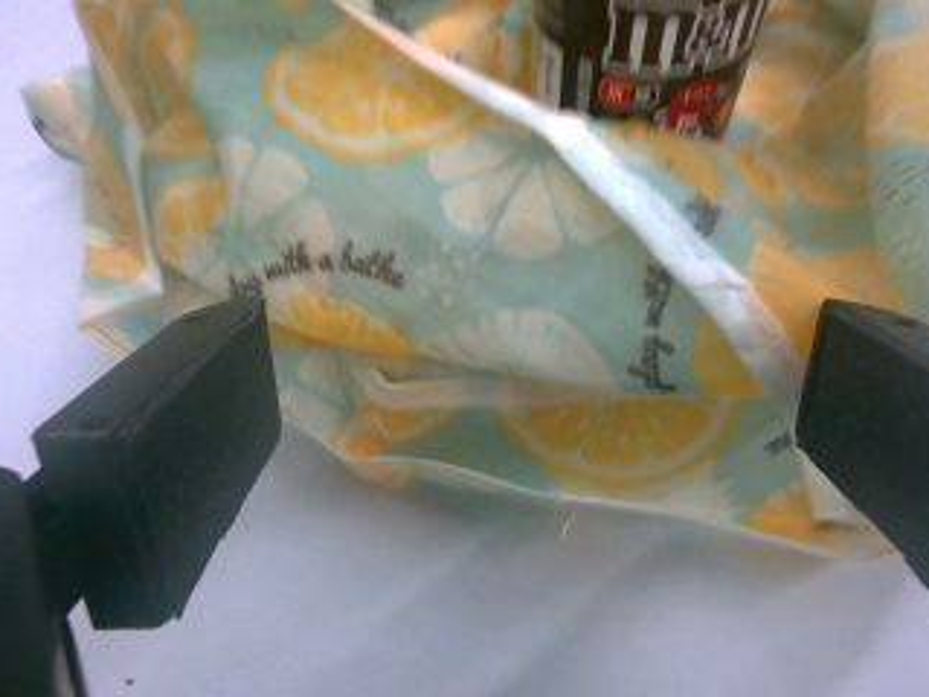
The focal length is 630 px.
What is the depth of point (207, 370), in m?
0.078
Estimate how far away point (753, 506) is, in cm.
13.3
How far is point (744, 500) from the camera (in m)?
0.134
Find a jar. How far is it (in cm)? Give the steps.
Pixel: (651, 59)
Edges: (538, 69), (744, 69)
Apparent size = 744 − 538 = 206 px
Actual size ≈ 5.6 cm
Depth = focal length × actual size ÷ apparent size = 630 × 5.6 ÷ 206 = 17.1 cm
